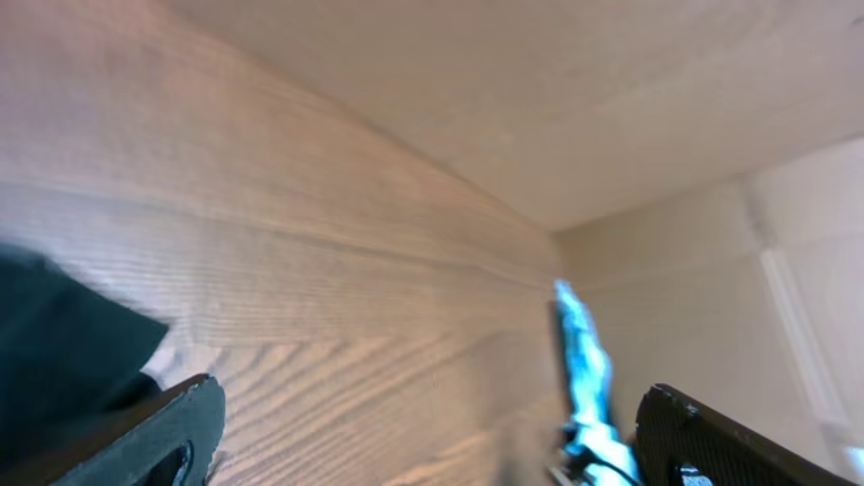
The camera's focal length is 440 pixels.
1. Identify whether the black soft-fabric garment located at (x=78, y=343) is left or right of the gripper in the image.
left
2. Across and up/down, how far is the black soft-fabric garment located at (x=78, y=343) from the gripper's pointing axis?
left by 6.7 inches / down by 2.4 inches
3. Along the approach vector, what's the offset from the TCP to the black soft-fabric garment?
about 3.7 inches
